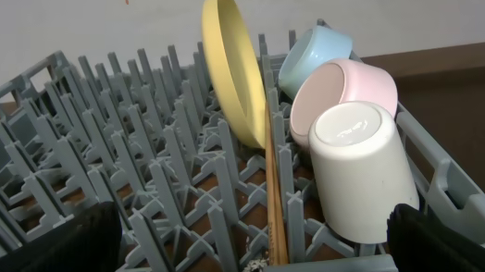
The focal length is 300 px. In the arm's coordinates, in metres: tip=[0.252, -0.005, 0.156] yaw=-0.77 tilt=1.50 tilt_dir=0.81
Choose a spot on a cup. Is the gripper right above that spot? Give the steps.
Cup: at (346, 80)
Spot straight below the gripper: below the image
Offset right in the image ≈ 0.079 m
Offset up in the image ≈ 0.184 m
Image right, in the arm's axes = (cos(yaw), sin(yaw)) = (cos(-0.77), sin(-0.77)) = (0.718, -0.696)
Image up, in the arm's axes = (-sin(yaw), cos(yaw)) = (0.696, 0.718)
Move = offset right × image right + offset up × image up = 0.079 × (0.718, -0.696) + 0.184 × (0.696, 0.718) = (0.185, 0.077) m
Goal = tip + move = (0.252, -0.005) + (0.185, 0.077) = (0.437, 0.072) m
Length of the move = √(0.185² + 0.077²) = 0.200 m
Lined up (within 0.02 m)? 0.200 ≥ 0.02, so no
